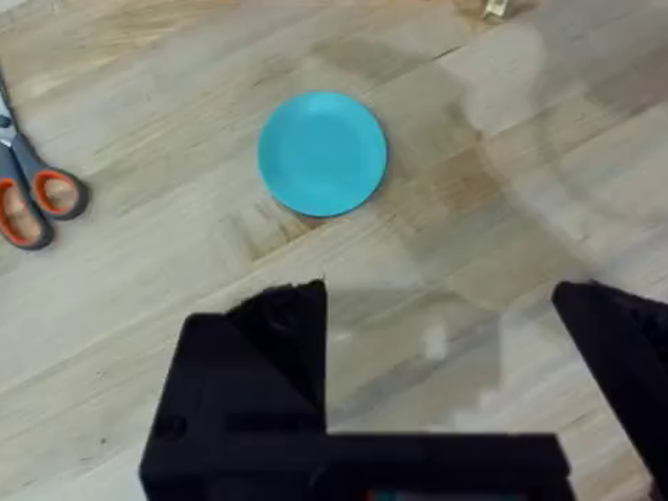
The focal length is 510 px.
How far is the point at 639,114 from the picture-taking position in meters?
0.474

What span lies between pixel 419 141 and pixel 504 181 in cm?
8.5

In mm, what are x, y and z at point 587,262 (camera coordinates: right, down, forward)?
(224, 11, 451)

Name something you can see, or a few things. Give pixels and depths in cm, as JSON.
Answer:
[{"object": "turquoise plate", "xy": [323, 153], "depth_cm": 45.6}]

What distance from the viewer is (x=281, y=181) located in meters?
0.450

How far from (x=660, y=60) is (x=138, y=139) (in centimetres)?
49.1

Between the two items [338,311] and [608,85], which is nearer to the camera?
[338,311]

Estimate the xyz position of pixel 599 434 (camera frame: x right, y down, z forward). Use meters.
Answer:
(0.223, 0.155, 0.429)

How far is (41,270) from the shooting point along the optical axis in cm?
43.7

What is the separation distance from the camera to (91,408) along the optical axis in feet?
1.377

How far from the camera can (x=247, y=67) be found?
471 mm

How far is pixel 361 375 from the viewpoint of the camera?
430mm

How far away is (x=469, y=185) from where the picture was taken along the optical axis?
45.9 centimetres

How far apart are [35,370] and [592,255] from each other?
491mm

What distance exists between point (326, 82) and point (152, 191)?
0.187m

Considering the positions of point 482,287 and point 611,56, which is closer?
point 482,287

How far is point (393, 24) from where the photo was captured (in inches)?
18.97
